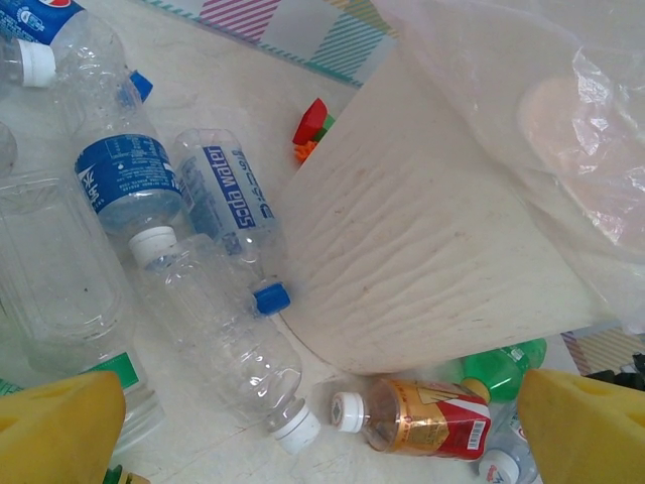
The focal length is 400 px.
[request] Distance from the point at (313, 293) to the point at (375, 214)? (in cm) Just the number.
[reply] 9.4
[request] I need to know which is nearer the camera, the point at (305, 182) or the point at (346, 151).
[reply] point at (346, 151)
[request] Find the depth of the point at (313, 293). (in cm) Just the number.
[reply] 30.9
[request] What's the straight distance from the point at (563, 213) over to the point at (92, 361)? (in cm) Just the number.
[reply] 25.0
